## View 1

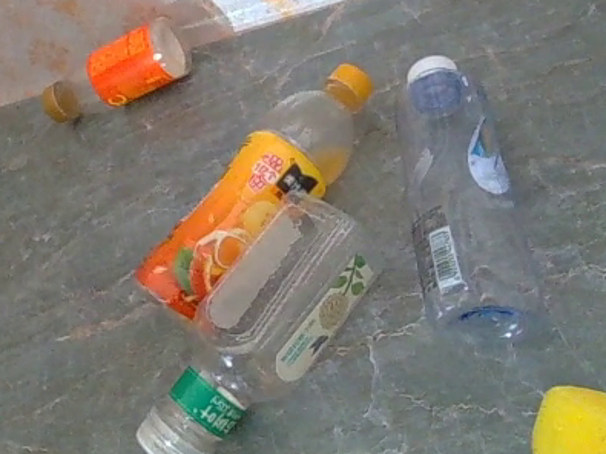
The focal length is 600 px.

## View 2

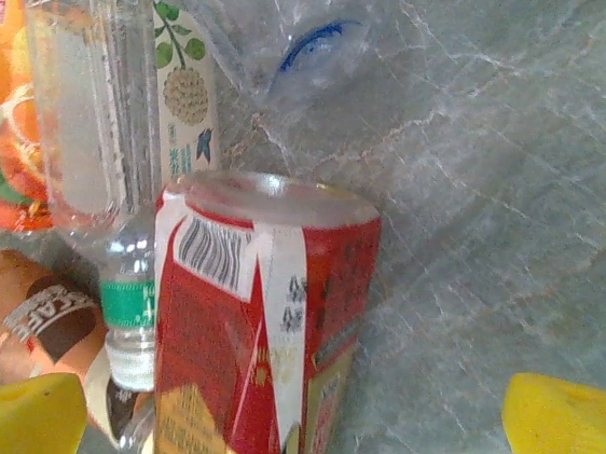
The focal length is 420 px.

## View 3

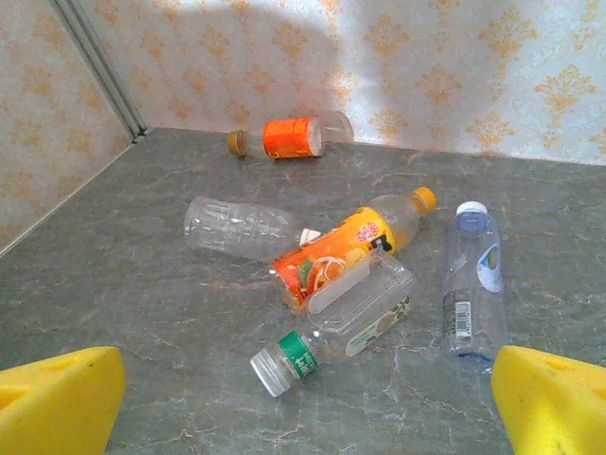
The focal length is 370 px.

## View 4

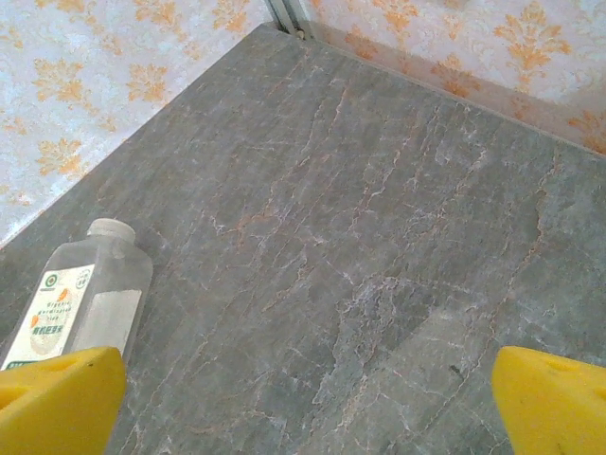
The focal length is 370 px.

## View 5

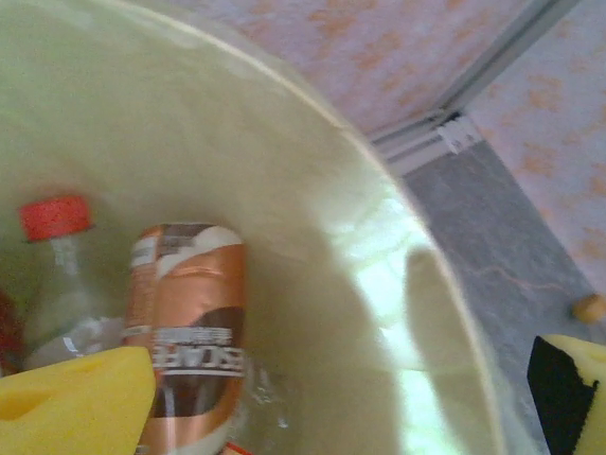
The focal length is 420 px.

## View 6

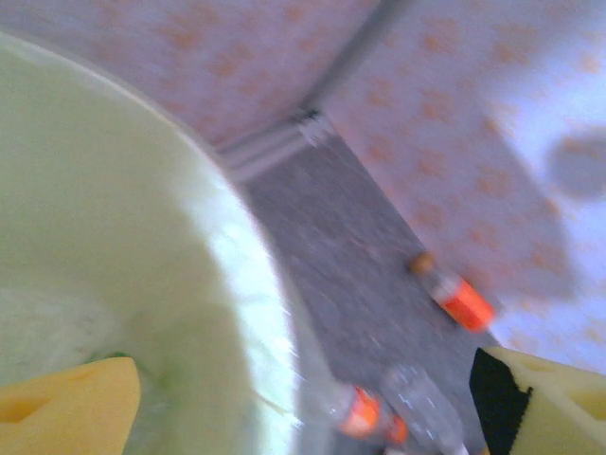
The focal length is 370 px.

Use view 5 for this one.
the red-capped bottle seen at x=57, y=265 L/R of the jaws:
left
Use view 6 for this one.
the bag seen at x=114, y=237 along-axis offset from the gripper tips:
6.0 inches
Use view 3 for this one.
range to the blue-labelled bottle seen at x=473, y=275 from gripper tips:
11.2 inches
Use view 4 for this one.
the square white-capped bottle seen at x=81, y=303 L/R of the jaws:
left
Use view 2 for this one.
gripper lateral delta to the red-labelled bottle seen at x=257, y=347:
left 0.4 inches
